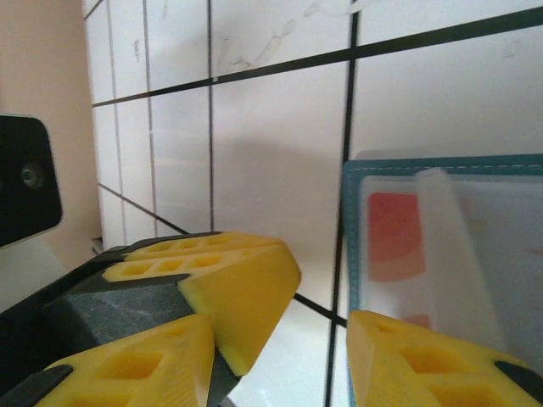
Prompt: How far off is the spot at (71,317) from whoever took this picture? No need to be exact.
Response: The spot at (71,317) appears at a camera distance of 4 inches.

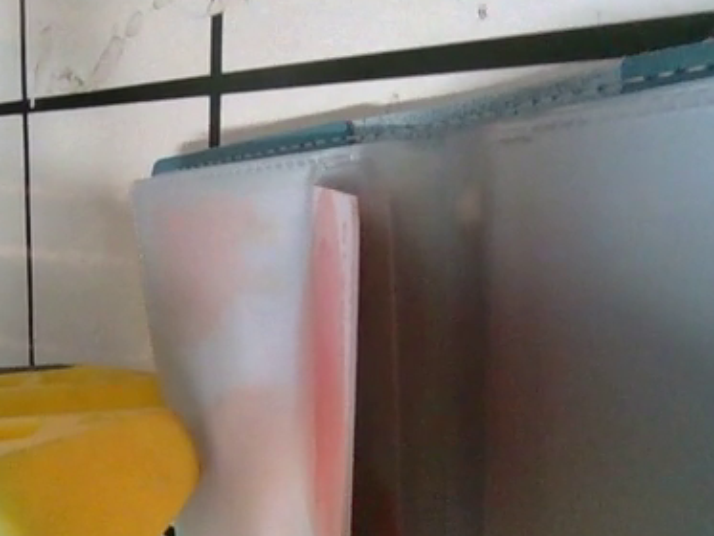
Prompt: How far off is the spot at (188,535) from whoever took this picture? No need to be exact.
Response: The spot at (188,535) appears at a camera distance of 5 inches.

